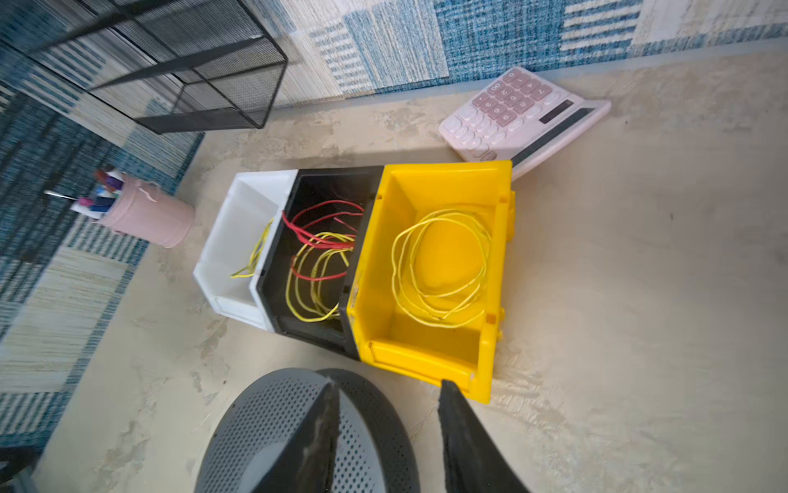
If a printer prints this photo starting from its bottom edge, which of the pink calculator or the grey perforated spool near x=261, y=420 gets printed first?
The grey perforated spool
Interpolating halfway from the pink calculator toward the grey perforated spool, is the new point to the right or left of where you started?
Left
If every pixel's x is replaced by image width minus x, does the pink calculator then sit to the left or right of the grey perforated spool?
Left
